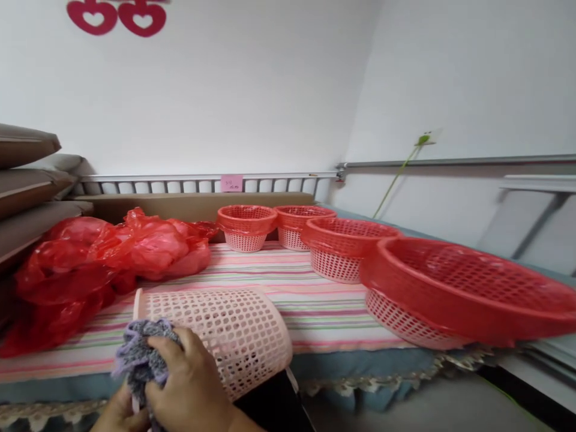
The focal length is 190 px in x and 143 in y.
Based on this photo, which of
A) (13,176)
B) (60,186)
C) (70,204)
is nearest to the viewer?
(13,176)

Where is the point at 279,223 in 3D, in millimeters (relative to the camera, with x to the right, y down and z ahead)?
(-49, 52, 1043)

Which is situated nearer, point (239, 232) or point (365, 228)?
point (239, 232)

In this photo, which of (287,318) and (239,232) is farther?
(239,232)

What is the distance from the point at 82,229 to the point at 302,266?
88.8cm

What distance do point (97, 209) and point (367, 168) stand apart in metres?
1.989

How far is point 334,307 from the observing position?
0.687m

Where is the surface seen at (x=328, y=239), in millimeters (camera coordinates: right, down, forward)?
(131, 109, 773)

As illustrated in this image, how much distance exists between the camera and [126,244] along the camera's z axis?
38.5cm

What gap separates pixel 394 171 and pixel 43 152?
192.9 cm

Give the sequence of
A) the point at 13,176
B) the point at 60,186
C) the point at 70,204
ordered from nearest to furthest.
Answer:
1. the point at 13,176
2. the point at 60,186
3. the point at 70,204

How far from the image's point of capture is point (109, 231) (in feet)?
1.423

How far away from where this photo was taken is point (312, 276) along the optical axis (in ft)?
2.808

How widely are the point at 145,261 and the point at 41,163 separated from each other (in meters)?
0.952

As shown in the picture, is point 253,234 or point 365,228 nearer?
point 253,234

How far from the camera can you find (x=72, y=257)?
34.2 cm

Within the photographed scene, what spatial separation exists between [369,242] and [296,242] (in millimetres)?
411

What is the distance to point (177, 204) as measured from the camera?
1.100 meters

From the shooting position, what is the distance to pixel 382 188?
5.372 ft

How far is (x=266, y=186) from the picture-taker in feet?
4.347

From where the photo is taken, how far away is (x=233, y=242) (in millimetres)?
958

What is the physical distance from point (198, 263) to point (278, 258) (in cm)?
42.0

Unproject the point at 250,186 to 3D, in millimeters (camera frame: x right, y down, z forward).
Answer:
(-243, -265, 1275)
